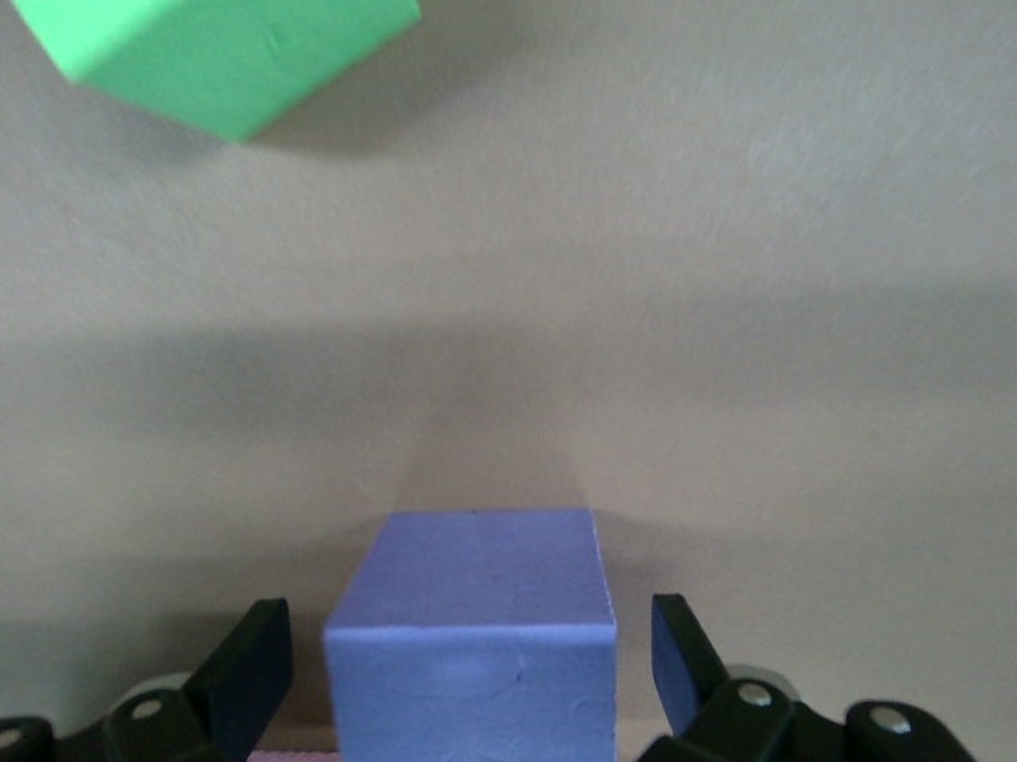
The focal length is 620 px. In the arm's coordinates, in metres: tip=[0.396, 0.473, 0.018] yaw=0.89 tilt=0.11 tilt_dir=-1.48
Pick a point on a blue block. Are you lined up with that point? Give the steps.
Blue block: pixel (471, 634)
Going straight down, the gripper lands at: (471, 607)
Error right in the picture ~ 0.006 m
Error up in the picture ~ 0.020 m, after correcting for the viewing angle (in raw pixels, the point is below the landing spot)
Picture right, in the arm's axes = (cos(yaw), sin(yaw)) = (cos(0.89), sin(0.89)) = (0.629, 0.777)
Picture up, in the arm's axes = (-sin(yaw), cos(yaw)) = (-0.777, 0.629)
Move = error right * picture right + error up * picture up = 0.006 * (0.629, 0.777) + 0.020 * (-0.777, 0.629) = (-0.012, 0.017) m
Goal = tip + move = (0.396, 0.473) + (-0.012, 0.017) = (0.384, 0.490) m
Distance to move = sqrt((-0.012)**2 + 0.017**2) = 0.021 m
Lined up (within 0.02 m)? 0.021 >= 0.02, so no
